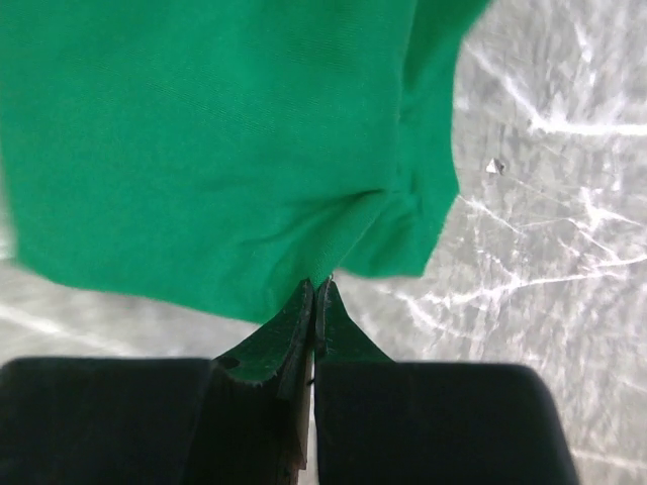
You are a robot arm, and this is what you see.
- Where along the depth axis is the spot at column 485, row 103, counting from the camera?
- About 24.7 centimetres.
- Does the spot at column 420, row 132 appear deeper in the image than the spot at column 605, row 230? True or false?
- False.
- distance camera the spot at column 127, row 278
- About 21.7 centimetres.
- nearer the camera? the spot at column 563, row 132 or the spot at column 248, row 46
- The spot at column 248, row 46.
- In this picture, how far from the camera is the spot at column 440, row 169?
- About 24.7 centimetres.
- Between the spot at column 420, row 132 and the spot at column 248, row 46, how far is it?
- About 10.8 centimetres.
